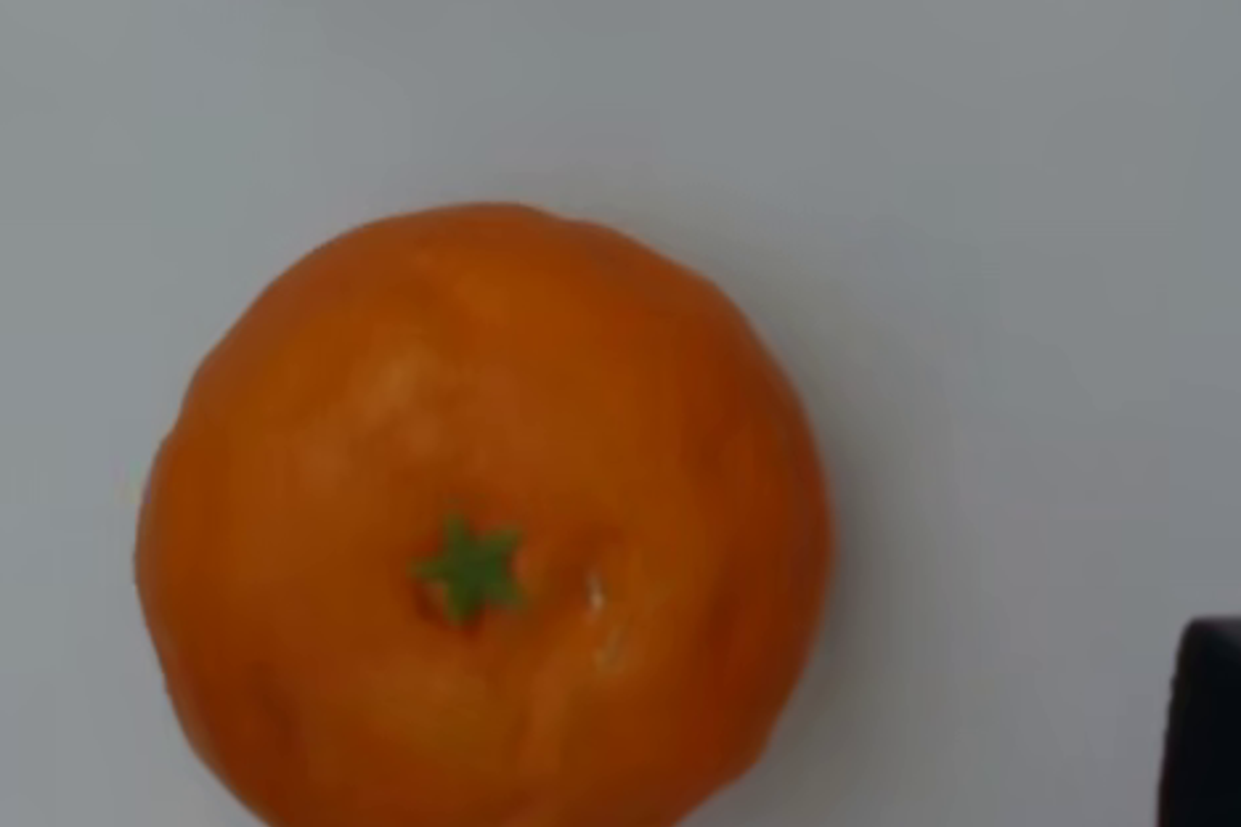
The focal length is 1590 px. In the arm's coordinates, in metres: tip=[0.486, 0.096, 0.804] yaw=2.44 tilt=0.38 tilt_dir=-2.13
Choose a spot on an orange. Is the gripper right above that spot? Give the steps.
Orange: pixel (486, 536)
Going straight down, the gripper lands at: (553, 632)
Error right in the picture ≈ -0.006 m
Error up in the picture ≈ 0.008 m
Picture right, in the arm's axes = (cos(yaw), sin(yaw)) = (cos(2.44), sin(2.44)) = (-0.764, 0.645)
Picture up, in the arm's axes = (-sin(yaw), cos(yaw)) = (-0.645, -0.764)
Move = error right × picture right + error up × picture up = -0.006 × (-0.764, 0.645) + 0.008 × (-0.645, -0.764) = (-0.001, -0.010) m
Target = tip + move = (0.486, 0.096) + (-0.001, -0.010) = (0.485, 0.086) m
Length of the move = √((-0.001)² + (-0.010)²) = 0.010 m
Lined up (within 0.02 m)? 0.010 < 0.02, so yes
